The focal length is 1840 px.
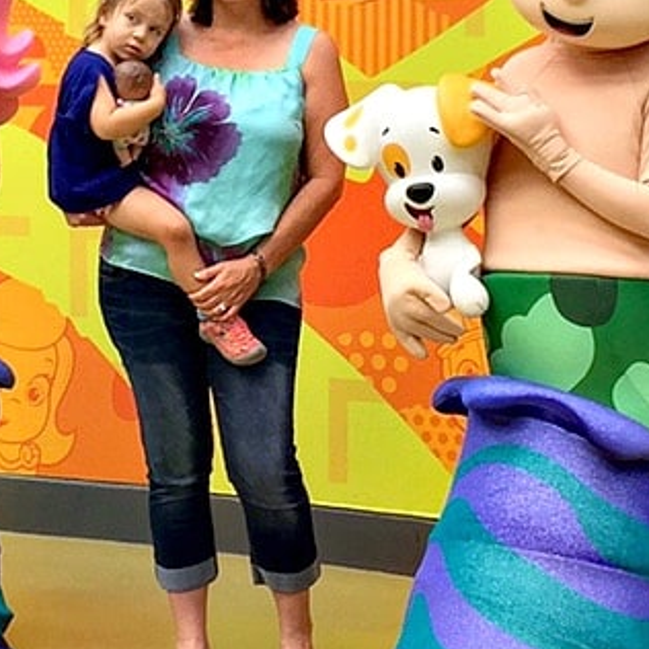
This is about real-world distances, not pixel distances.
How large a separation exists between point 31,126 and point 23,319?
0.51 m

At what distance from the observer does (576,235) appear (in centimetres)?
274

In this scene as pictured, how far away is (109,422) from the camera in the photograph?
4.77 meters

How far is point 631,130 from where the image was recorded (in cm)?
275

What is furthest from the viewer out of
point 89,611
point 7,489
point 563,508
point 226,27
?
point 7,489

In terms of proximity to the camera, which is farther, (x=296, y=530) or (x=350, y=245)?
(x=350, y=245)

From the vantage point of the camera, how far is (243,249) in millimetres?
3118

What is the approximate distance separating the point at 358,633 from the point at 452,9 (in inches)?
56.5

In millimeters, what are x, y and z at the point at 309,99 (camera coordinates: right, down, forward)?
(-26, -381, 3125)

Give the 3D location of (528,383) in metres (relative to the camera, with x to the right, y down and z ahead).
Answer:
(0.30, 0.09, 2.75)

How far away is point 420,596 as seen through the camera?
280 cm

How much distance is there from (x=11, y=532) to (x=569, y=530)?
2471mm

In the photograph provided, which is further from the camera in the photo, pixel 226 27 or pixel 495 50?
pixel 495 50

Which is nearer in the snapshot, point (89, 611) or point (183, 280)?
point (183, 280)

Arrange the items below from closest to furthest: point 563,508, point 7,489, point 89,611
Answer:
point 563,508
point 89,611
point 7,489

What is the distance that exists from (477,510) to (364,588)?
151 cm

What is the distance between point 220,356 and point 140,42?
1.81 feet

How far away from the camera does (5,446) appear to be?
4.89 metres

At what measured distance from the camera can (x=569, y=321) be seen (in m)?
2.72

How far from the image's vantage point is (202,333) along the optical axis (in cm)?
313

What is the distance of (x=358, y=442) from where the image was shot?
4.43 metres

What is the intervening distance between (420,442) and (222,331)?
4.41 ft

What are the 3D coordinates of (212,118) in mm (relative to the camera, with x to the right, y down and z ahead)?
(-187, -346, 3086)
